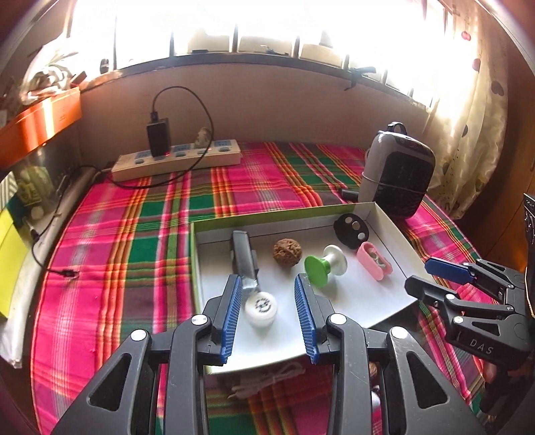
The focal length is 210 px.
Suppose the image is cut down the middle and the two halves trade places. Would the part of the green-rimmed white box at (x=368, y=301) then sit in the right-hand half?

no

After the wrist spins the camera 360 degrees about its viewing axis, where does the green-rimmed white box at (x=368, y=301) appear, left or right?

right

